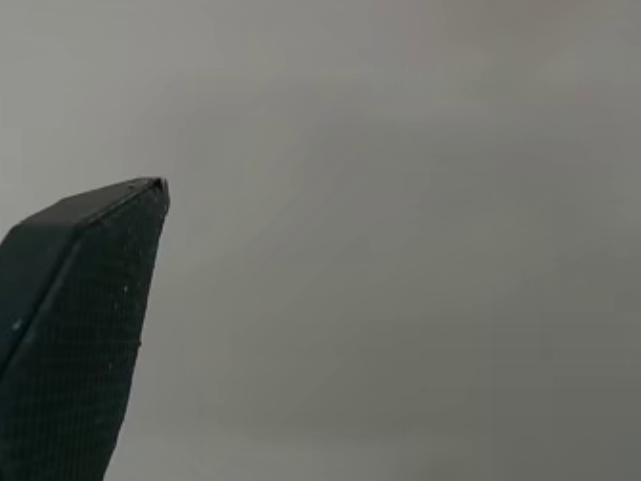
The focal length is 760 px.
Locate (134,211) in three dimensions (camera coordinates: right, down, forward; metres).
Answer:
(-0.021, -0.003, 0.089)

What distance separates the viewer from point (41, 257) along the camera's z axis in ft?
0.236

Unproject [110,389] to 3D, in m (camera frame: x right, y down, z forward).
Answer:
(-0.022, 0.015, 0.082)

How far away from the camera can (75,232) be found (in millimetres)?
75

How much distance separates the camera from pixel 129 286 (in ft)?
0.291

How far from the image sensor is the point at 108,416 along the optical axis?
0.268ft

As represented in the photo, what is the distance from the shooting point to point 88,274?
7.6cm

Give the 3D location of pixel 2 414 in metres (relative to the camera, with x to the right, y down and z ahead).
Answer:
(-0.025, 0.014, 0.062)

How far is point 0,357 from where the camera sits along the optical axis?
0.063 meters

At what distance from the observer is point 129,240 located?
0.088 m

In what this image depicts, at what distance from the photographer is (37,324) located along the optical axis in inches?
2.62

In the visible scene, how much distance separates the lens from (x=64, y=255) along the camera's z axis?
72 millimetres
